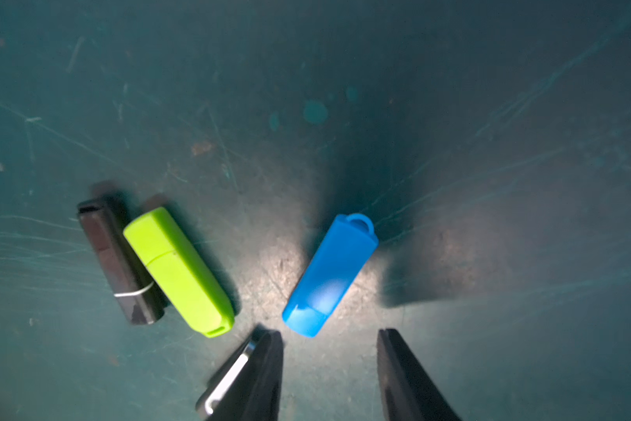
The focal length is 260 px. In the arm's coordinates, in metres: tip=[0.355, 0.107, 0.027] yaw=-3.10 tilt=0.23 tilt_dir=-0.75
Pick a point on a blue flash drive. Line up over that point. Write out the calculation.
Blue flash drive: at (329, 275)
Where the gripper would land: (330, 326)
Gap right in the image ≈ -0.001 m
Gap up in the image ≈ 0.022 m
Image right, in the arm's axes = (cos(yaw), sin(yaw)) = (cos(-3.10), sin(-3.10)) = (-0.999, -0.042)
Image up, in the arm's axes = (-sin(yaw), cos(yaw)) = (0.042, -0.999)
Move = gap right × image right + gap up × image up = -0.001 × (-0.999, -0.042) + 0.022 × (0.042, -0.999) = (0.002, -0.022) m
Target = tip + move = (0.355, 0.107) + (0.002, -0.022) = (0.357, 0.085) m
Length of the move = √(0.002² + (-0.022)²) = 0.022 m
Already lined up (within 0.02 m)? 0.022 ≥ 0.02, so no
